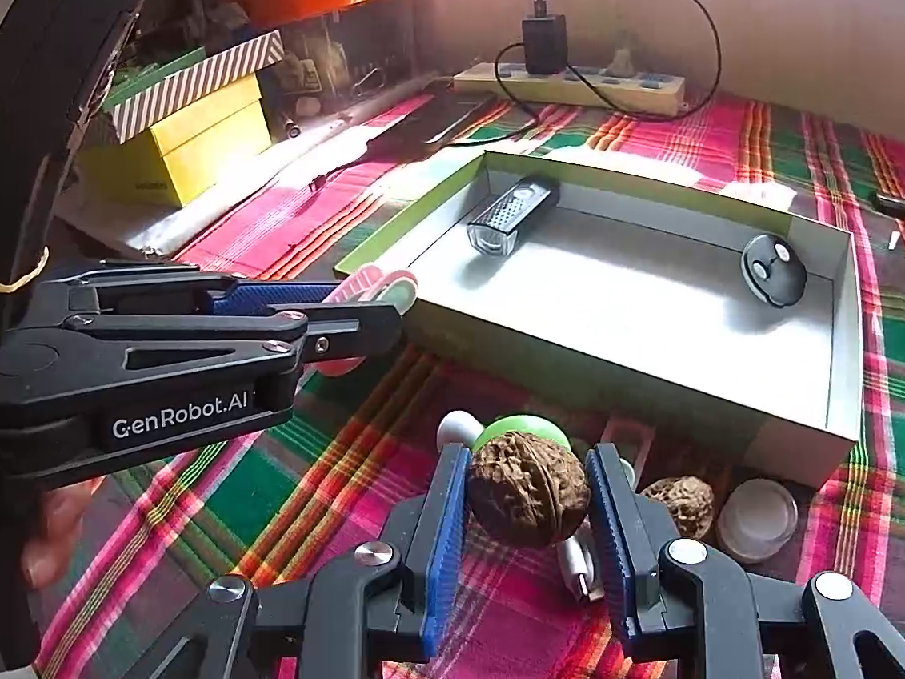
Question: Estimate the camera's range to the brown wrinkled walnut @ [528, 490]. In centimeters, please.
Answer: 10.3 centimeters

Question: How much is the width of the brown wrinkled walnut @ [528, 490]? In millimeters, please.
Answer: 28 millimeters

